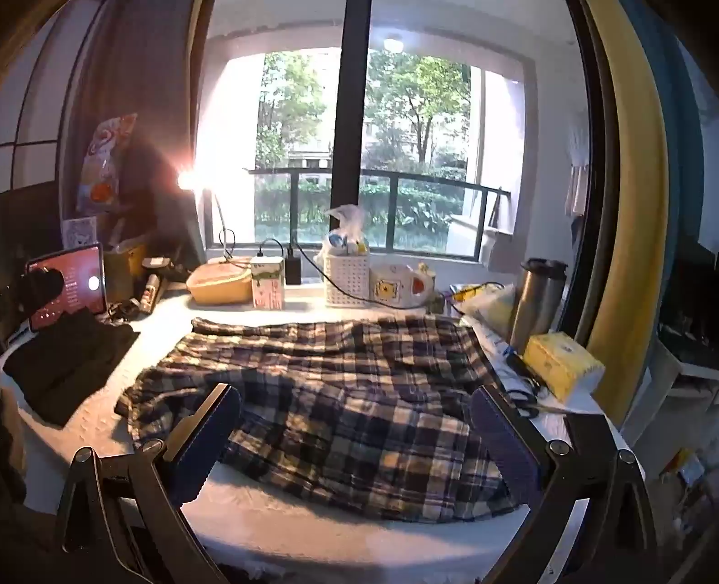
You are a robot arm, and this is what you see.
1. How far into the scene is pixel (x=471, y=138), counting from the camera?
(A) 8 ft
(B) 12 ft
A
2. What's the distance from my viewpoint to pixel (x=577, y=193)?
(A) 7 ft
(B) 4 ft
B
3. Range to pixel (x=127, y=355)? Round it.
1 ft
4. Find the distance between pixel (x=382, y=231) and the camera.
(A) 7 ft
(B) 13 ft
A
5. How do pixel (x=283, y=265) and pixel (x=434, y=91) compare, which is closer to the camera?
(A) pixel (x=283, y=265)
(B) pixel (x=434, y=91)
A
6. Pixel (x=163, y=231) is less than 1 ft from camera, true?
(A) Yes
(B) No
B
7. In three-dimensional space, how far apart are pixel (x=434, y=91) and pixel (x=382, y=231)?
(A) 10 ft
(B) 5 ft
B
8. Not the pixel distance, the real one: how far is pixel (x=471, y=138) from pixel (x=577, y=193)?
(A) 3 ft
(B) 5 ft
B
